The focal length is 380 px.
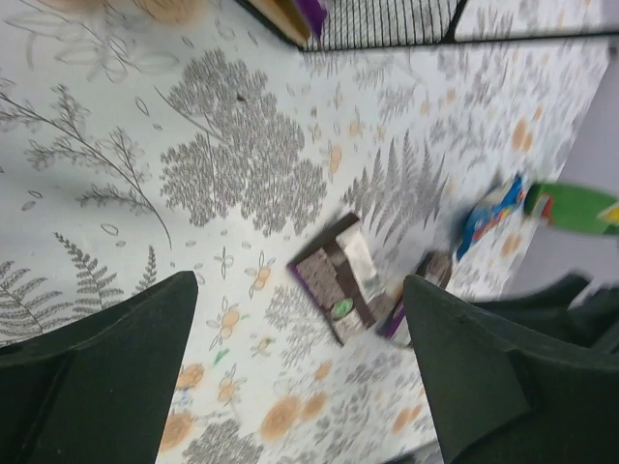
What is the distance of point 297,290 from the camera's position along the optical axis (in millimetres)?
283

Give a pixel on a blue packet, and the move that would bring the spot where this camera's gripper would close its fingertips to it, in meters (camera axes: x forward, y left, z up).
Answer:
[488, 213], offset (0.269, -0.209, 0.043)

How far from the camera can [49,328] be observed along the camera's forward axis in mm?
175

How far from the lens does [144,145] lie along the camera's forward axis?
0.18m

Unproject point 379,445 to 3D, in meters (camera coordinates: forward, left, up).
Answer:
(0.488, -0.101, -0.272)

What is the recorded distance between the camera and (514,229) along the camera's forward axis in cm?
57.5

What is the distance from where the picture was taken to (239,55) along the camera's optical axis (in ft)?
0.64

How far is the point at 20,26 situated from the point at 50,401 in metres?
0.14

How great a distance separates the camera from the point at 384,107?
0.934 feet

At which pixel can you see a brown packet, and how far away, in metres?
[338,275], 0.281 metres

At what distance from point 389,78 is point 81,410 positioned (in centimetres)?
27.5

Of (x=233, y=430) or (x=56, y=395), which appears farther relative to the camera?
(x=233, y=430)

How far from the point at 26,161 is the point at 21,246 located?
36 mm

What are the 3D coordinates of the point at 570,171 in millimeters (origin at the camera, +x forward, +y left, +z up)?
(676, -483, 115)

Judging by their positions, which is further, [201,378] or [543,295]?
[543,295]

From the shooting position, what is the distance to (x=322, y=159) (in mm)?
258

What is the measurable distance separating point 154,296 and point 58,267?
0.286 feet

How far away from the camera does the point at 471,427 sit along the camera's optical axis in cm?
9.0

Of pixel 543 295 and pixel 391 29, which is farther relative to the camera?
pixel 543 295
